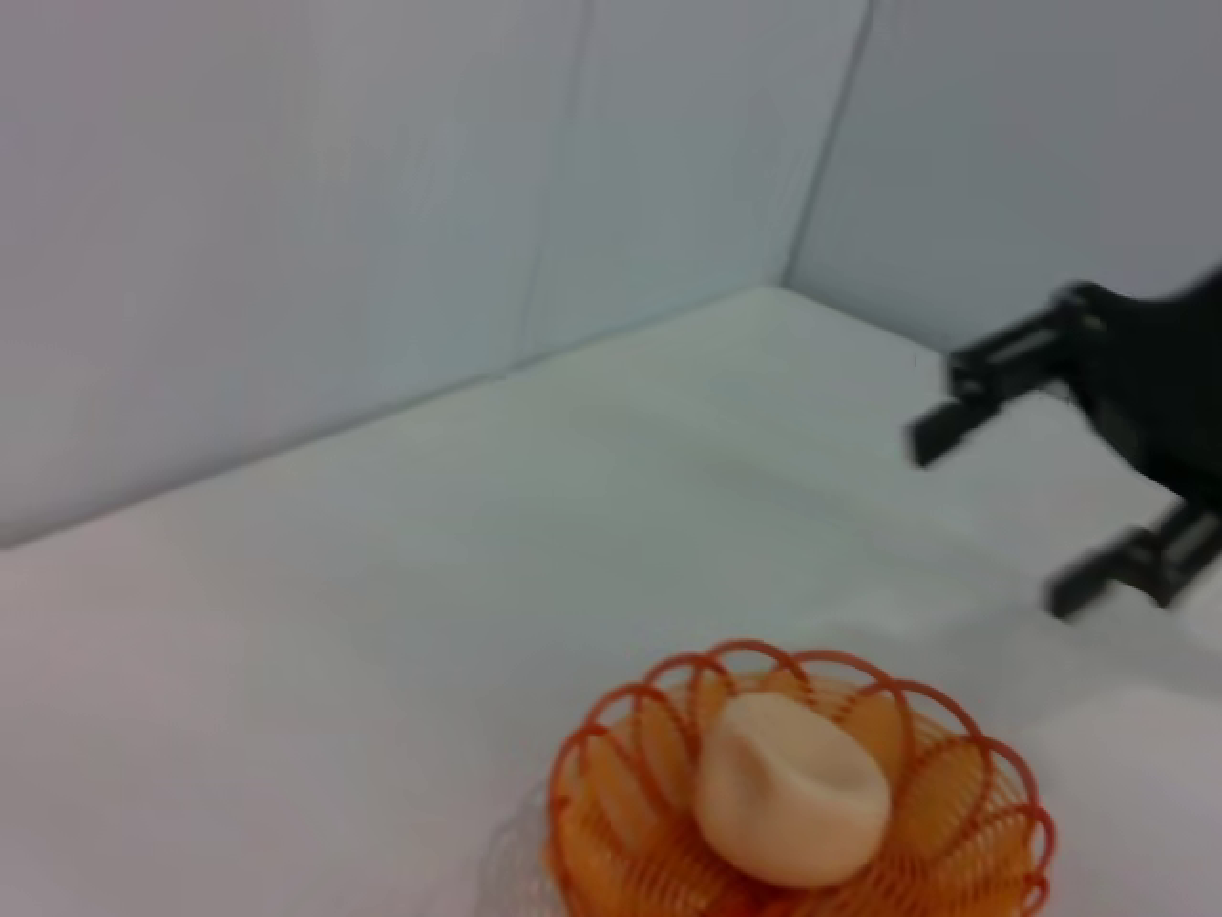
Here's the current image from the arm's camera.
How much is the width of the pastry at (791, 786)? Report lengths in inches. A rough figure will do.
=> 2 inches
